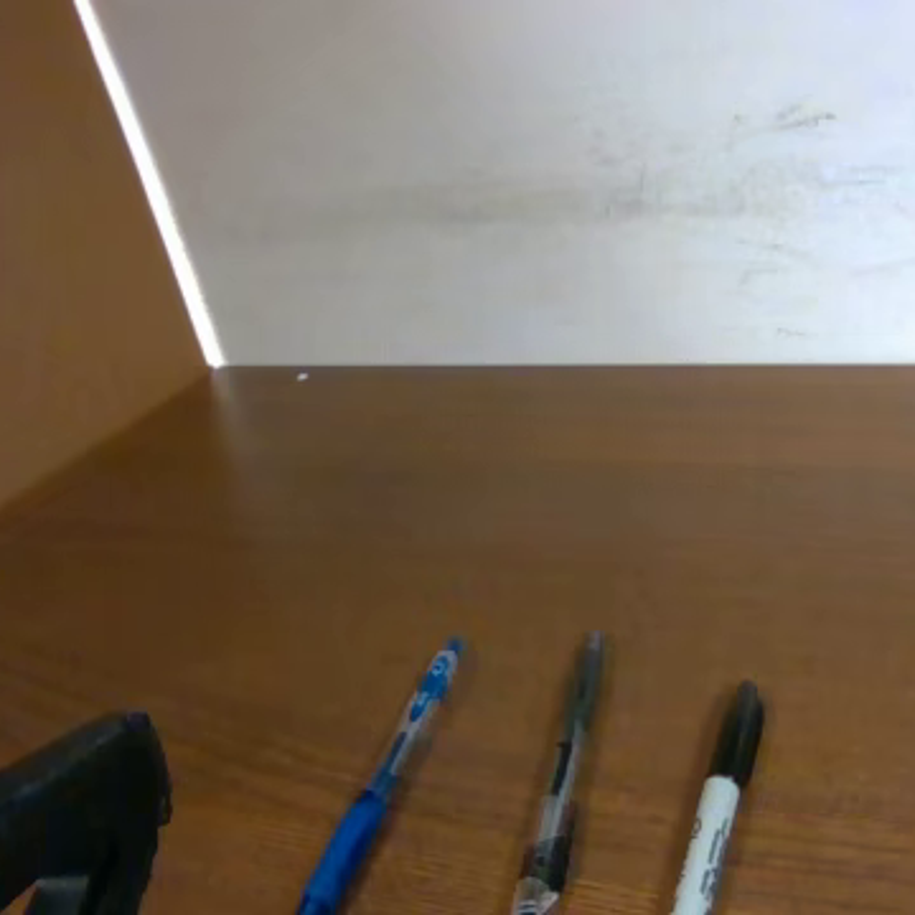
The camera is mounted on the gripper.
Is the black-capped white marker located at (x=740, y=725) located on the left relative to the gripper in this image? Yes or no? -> no
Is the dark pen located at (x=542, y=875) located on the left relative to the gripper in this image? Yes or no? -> yes
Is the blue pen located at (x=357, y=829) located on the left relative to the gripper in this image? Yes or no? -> yes
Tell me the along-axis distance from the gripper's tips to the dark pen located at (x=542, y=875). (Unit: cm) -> ~10.9cm
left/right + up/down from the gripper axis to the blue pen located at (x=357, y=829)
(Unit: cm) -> left 7.6cm, down 17.0cm
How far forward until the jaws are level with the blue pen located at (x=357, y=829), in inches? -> ~5.1in
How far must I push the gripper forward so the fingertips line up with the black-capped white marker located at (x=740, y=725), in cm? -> ~16.0cm
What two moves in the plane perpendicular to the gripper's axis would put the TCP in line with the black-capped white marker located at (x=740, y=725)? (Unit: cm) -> right 6.1cm, down 15.0cm
